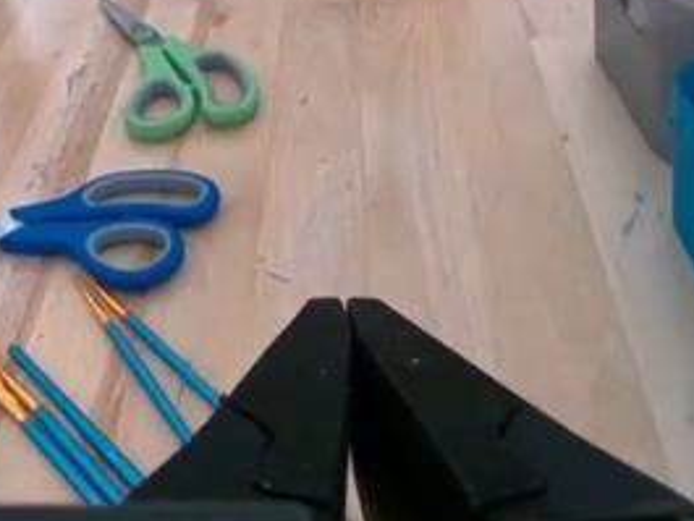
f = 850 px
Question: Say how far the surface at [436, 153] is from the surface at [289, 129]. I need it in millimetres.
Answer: 77

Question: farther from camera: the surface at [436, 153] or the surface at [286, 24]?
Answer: surface at [286, 24]

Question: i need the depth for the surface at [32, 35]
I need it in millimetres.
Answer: 538

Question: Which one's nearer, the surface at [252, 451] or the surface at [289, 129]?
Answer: surface at [252, 451]

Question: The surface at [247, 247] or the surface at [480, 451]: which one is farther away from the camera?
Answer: surface at [247, 247]

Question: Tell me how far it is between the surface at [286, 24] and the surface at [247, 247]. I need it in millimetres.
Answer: 196

